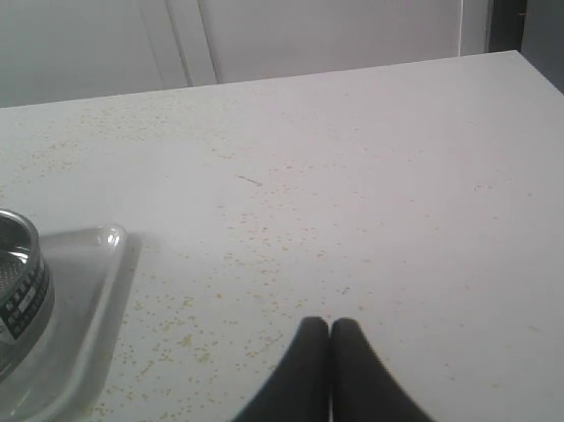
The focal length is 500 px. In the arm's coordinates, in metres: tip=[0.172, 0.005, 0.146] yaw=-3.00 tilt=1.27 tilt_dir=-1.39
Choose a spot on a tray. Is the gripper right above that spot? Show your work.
Tray: at (91, 294)
Spot straight below the gripper: below the picture
Error right in the picture ~ -0.196 m
Error up in the picture ~ 0.202 m
Picture right, in the arm's axes = (cos(yaw), sin(yaw)) = (cos(-3.00), sin(-3.00)) = (-0.990, -0.141)
Picture up, in the arm's axes = (-sin(yaw), cos(yaw)) = (0.141, -0.990)
Move = error right * picture right + error up * picture up = -0.196 * (-0.990, -0.141) + 0.202 * (0.141, -0.990) = (0.223, -0.172) m
Goal = tip + move = (0.172, 0.005) + (0.223, -0.172) = (0.395, -0.167) m
Length of the move = sqrt(0.223**2 + (-0.172)**2) = 0.282 m
Lined up (within 0.02 m)? 0.282 >= 0.02, so no
